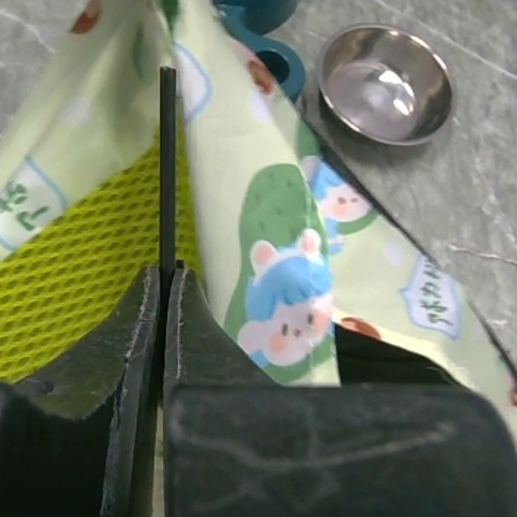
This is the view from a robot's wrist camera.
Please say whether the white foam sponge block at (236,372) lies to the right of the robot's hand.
I can't find the white foam sponge block in this picture.
